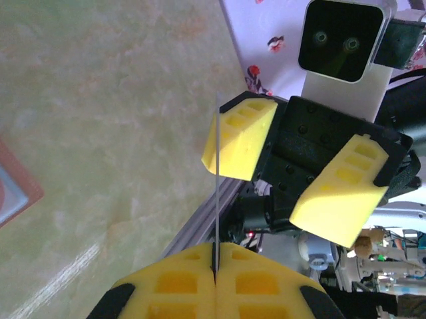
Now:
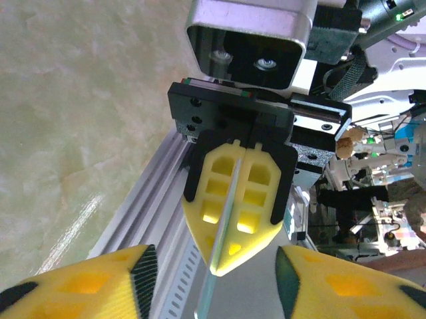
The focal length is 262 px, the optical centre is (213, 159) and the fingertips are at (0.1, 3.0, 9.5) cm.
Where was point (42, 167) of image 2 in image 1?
[96, 210]
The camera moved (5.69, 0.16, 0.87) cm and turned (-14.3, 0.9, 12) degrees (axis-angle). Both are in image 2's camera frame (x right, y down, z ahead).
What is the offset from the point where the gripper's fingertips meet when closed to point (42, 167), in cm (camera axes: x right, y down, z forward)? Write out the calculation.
Same point in image 1: (96, 210)
Lens distortion: small
Corrected for the turn = (96, 210) rotated by (14.3, -0.9, -12) degrees = (101, 168)
Disparity in x = 101 - 42 = 59 px
Pixels from centre = 101 - 213 = -112 px
Depth = (focal length * move right - pixels from centre * move ahead) / disparity = (262 * 5.69 - (-112) * 0.87) / 59 = (1490.78 - (-97.44)) / 59 = 1588.22 / 59 = 26.9 cm
Right of the camera = (x - centre x) * depth / focal length = (42 - 213) * 26.9 / 262 = -17.6 cm
Down from the camera = (y - centre y) * depth / focal length = (167 - 159) * 26.9 / 262 = 0.8 cm
Offset = (right, down, depth) - fingertips = (-17.6, 0.8, 26.9) - (0.1, 3.0, 9.5) = (-17.7, -2.2, 17.4) cm
Is that point where the fingertips would close? no
